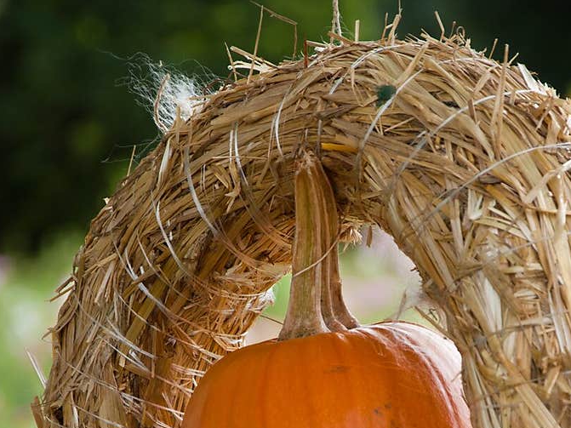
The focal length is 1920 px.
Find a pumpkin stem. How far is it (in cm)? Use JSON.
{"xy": [315, 258], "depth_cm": 97.5}
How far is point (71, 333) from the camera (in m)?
1.056
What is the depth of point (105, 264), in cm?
103.6
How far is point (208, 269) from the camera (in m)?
1.025
